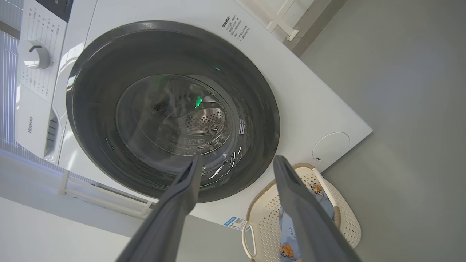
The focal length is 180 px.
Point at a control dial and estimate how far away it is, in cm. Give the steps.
Pixel: (34, 54)
Opposite edges: (34, 39), (34, 68)
Size in the image = 68 - 39 = 29 px
Physical size ~ 5.6 cm
Distance = focal length * physical size / size in the image = 180 * 5.6 / 29 = 34.8 cm
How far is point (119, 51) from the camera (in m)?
0.32
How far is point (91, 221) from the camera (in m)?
1.35
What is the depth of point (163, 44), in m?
0.31
